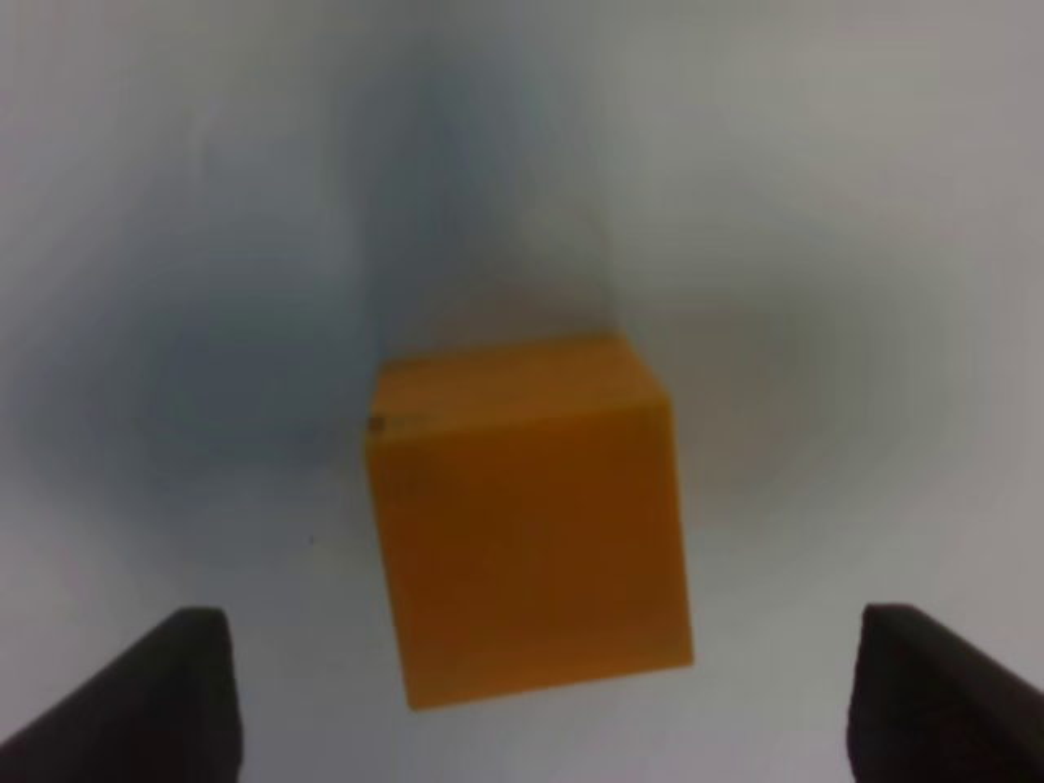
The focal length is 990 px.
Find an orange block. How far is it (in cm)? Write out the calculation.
Location: (524, 485)
Edge pixels: (380, 539), (675, 497)
Span in the image = sqrt((675 - 380)^2 + (539 - 497)^2) = 298 px
Real span: about 4.1 cm
Depth = focal length * real span / span in the image = 990 * 4.1 / 298 = 13.6 cm
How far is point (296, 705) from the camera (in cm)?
19.0
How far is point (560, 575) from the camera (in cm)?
13.8
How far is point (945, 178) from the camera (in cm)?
17.1
